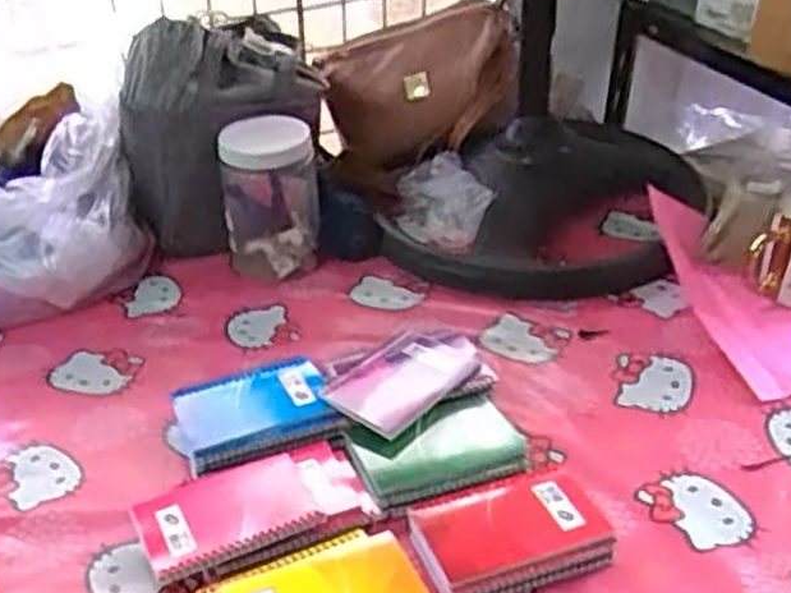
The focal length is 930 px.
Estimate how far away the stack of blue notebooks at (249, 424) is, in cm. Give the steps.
Endpoints: (175, 424), (327, 380)
True size ≈ 14.0 cm
Apparent size = √((327 - 175)² + (424 - 380)²) = 158 px
Distance from the camera = focal length · true size / apparent size = 930 · 14.0 / 158 = 82.4 cm
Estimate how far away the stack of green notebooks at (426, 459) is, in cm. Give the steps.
Endpoints: (357, 472), (518, 429)
True size ≈ 13.9 cm
Apparent size = √((518 - 357)² + (472 - 429)²) = 167 px
Distance from the camera = focal length · true size / apparent size = 930 · 13.9 / 167 = 77.4 cm
